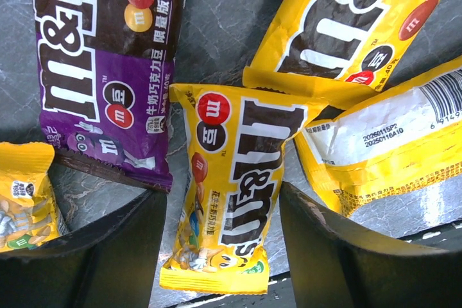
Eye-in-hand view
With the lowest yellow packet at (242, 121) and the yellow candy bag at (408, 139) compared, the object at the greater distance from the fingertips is the yellow candy bag.
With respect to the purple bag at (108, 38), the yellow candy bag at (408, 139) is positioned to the right in the frame.
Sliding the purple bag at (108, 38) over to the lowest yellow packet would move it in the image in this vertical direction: down.
